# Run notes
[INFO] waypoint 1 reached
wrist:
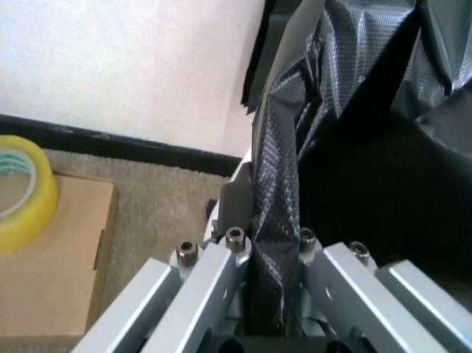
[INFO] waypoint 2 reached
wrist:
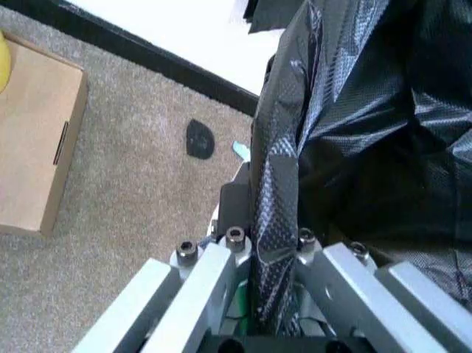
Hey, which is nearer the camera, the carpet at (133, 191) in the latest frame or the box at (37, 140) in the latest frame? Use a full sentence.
Of the carpet at (133, 191) in the latest frame and the box at (37, 140) in the latest frame, nearest the camera position is the box.
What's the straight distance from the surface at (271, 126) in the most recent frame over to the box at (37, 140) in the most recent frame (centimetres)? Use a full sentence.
The segment joining the surface at (271, 126) in the most recent frame and the box at (37, 140) in the most recent frame has a length of 34.4 cm.
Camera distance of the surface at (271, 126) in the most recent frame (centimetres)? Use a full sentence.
Seen from the camera, the surface at (271, 126) in the most recent frame lies at a depth of 9.5 cm.
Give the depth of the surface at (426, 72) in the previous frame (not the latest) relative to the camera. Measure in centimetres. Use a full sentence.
The picture puts the surface at (426, 72) in the previous frame (not the latest) at a depth of 11.5 cm.
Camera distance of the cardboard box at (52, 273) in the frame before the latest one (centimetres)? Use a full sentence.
The z-distance from the camera to the cardboard box at (52, 273) in the frame before the latest one is 33.1 cm.
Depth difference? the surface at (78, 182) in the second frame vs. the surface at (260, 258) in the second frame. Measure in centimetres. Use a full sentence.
From the camera, the surface at (78, 182) in the second frame is more distant than the surface at (260, 258) in the second frame by 28.2 cm.
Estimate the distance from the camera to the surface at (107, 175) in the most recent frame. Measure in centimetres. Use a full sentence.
The surface at (107, 175) in the most recent frame sits 39.2 cm from the camera.
